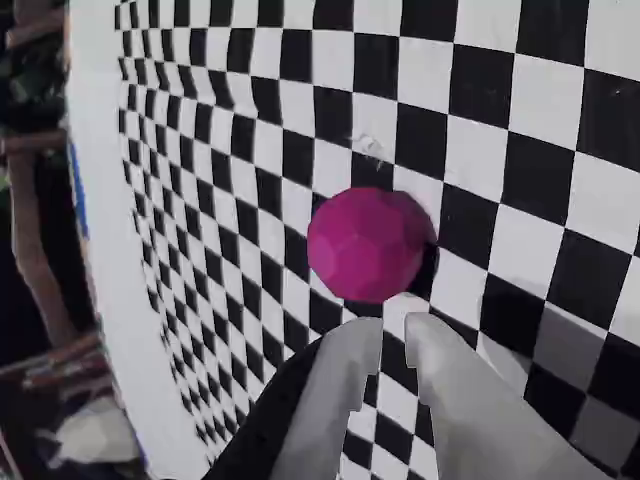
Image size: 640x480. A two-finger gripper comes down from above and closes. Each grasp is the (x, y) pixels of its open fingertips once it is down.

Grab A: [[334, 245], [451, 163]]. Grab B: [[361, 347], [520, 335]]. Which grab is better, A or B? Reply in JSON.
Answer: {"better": "A", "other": "misses"}

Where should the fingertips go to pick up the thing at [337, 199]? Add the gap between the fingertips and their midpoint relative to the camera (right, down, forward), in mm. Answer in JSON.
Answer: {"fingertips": [[333, 138], [456, 340]], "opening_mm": 74, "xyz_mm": [10, 0, 165]}

